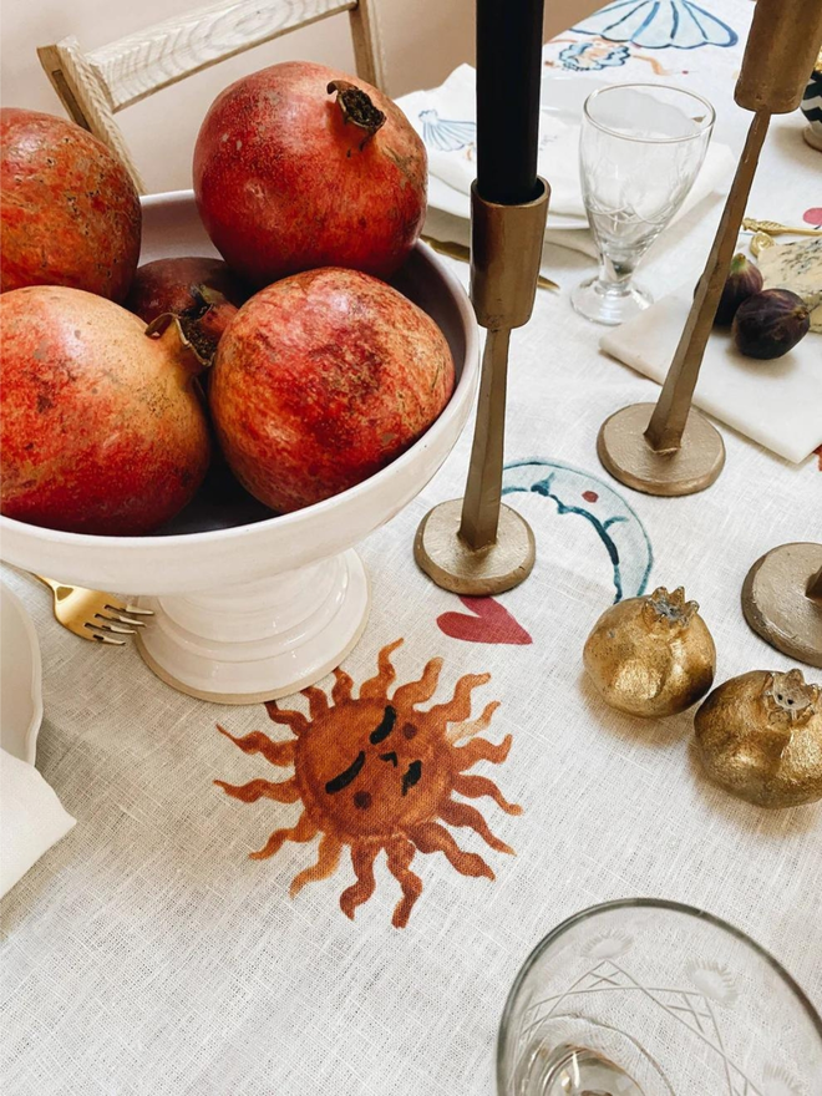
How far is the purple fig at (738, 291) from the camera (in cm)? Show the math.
Edges: (744, 254), (721, 328)
Physical span ≈ 4.8 cm
Span in pixels = sqrt((744 - 721)^2 + (328 - 254)^2) = 77 px
Focal length ≈ 850 px
Depth = focal length * physical span / span in pixels = 850 * 4.8 / 77 = 53.0 cm
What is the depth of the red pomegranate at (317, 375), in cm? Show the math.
Edges: (208, 389), (454, 389)
Physical span ≈ 8.6 cm
Span in pixels = 454 - 208 = 246 px
Depth = focal length * physical span / span in pixels = 850 * 8.6 / 246 = 29.7 cm
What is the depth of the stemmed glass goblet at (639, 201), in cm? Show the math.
Edges: (641, 83), (612, 326)
Physical span ≈ 15.4 cm
Span in pixels = sqrt((641 - 612)^2 + (326 - 83)^2) = 245 px
Depth = focal length * physical span / span in pixels = 850 * 15.4 / 245 = 53.4 cm
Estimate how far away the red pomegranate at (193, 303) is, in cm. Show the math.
Edges: (139, 266), (227, 322)
Physical span ≈ 4.4 cm
Span in pixels = sqrt((227 - 139)^2 + (322 - 266)^2) = 104 px
Depth = focal length * physical span / span in pixels = 850 * 4.4 / 104 = 36.0 cm
